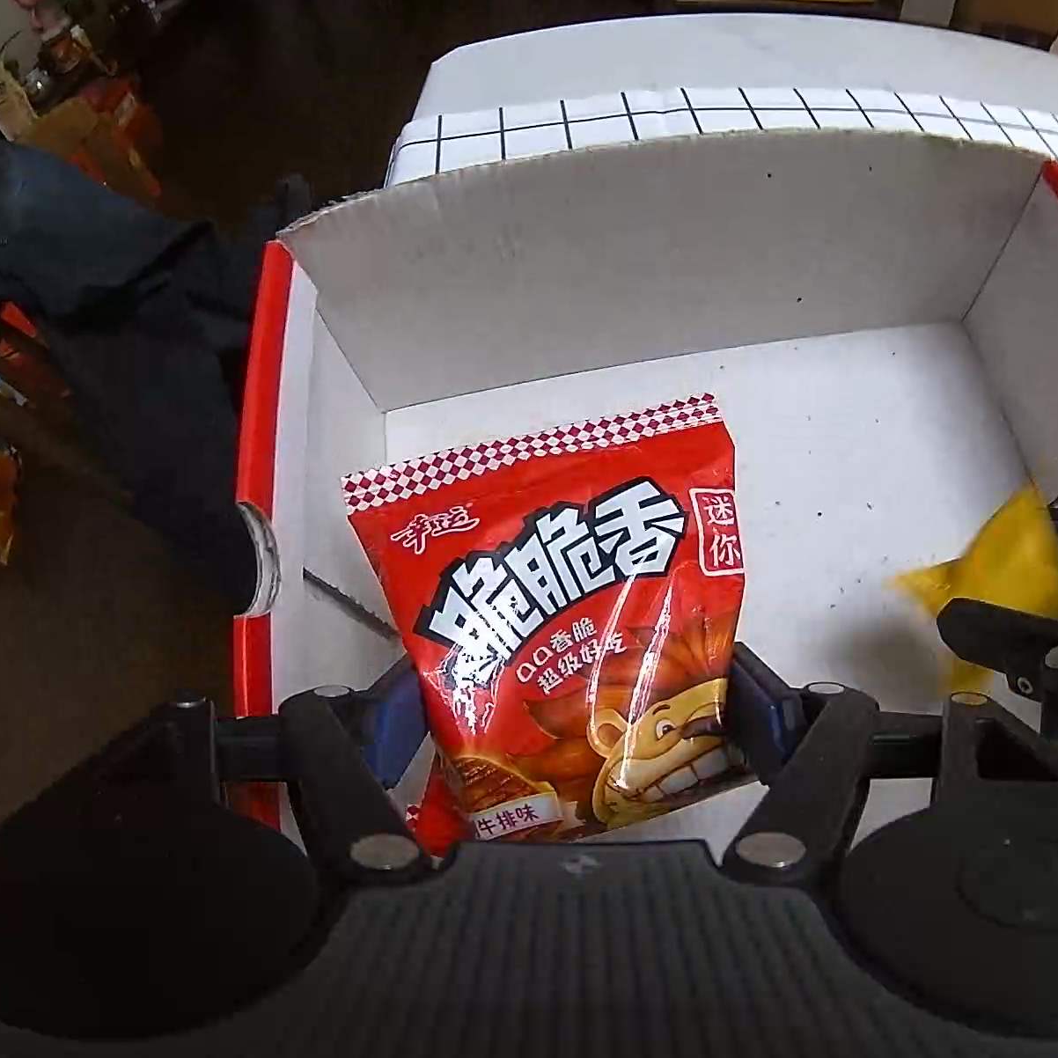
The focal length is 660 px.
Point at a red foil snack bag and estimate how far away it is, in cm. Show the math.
Position in the image: (563, 575)
Edge pixels: (415, 665), (741, 594)
Size in the image = sqrt((741 - 415)^2 + (665 - 594)^2) = 334 px
Physical size: about 7.0 cm
Depth = focal length * physical size / size in the image = 660 * 7.0 / 334 = 13.8 cm
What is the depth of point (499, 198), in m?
0.19
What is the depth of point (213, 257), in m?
0.58
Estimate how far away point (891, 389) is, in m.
0.26
